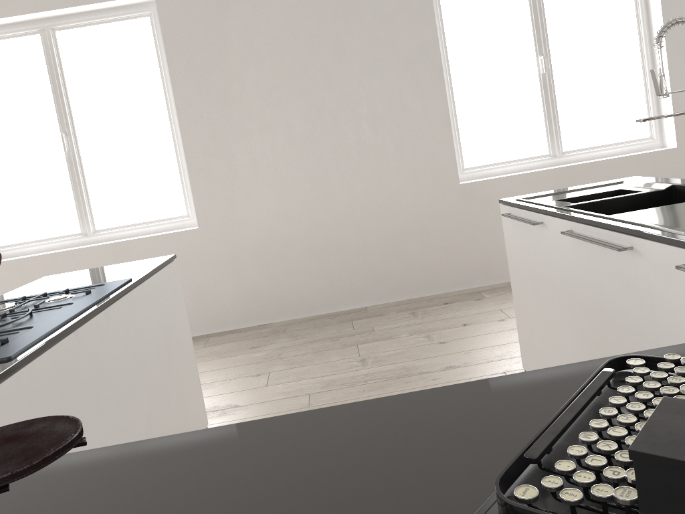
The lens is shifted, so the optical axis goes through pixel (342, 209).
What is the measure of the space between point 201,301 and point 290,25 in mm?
2215

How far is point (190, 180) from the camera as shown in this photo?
14.8ft

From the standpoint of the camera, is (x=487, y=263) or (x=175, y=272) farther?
(x=487, y=263)

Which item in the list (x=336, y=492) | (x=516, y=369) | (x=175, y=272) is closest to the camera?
(x=336, y=492)

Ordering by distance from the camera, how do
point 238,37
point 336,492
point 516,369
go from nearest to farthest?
point 336,492 < point 516,369 < point 238,37

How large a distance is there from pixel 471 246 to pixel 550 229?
8.50 feet

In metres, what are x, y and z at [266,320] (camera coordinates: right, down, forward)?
(-0.59, 0.87, 4.63)

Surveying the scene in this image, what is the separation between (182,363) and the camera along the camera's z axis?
242cm

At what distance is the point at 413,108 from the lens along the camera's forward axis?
14.9 ft

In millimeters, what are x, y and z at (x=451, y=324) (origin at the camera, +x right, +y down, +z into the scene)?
(704, 746, 3828)

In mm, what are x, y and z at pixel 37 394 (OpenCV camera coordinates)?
(-660, 399, 1278)

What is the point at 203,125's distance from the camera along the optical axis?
4.48 metres

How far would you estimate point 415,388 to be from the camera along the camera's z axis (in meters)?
2.93

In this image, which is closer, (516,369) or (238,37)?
(516,369)

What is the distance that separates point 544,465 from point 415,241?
13.5 feet

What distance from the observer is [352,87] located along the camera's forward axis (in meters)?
4.51

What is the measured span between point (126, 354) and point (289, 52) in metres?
3.11

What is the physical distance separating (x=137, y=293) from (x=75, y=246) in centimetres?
303

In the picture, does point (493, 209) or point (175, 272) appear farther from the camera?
point (493, 209)

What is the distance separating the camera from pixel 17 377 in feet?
3.98

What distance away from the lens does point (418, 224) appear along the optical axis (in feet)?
15.1

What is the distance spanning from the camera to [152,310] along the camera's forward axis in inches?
84.6

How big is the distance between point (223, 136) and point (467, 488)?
4173 millimetres
